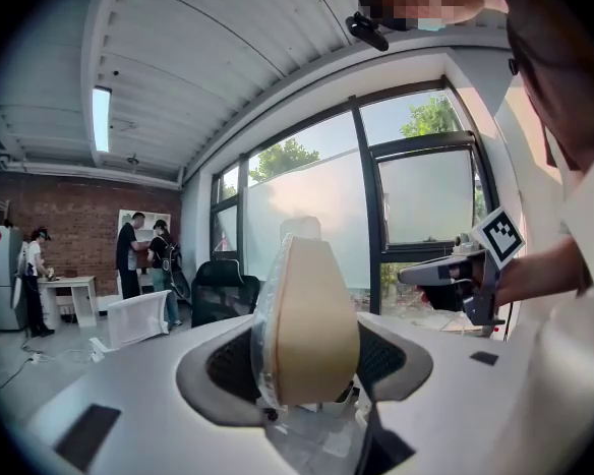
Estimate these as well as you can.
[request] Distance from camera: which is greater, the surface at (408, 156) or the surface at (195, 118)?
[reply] surface at (195, 118)
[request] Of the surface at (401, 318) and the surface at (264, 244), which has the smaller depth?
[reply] surface at (401, 318)
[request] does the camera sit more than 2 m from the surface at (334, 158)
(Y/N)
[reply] N
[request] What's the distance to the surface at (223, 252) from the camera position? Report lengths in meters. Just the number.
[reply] 2.41
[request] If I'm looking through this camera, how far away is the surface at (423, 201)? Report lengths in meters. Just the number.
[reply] 1.02
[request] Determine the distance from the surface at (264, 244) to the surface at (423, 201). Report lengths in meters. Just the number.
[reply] 1.69
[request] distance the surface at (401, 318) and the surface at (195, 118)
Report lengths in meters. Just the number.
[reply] 3.24
